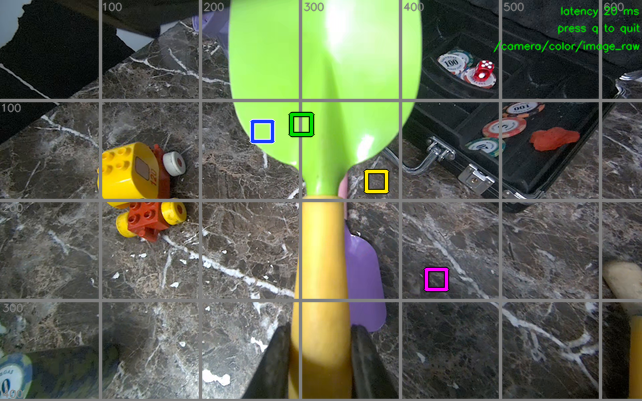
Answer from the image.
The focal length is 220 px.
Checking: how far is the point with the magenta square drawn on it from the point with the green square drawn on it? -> 20.4 centimetres
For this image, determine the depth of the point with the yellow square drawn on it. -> It's roughly 26.9 centimetres from the lens.
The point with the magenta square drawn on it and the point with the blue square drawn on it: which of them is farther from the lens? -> The point with the magenta square drawn on it is the farther one.
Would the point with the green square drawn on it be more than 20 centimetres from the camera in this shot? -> no
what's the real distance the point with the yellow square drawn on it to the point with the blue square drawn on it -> Best guess: 20.1 centimetres.
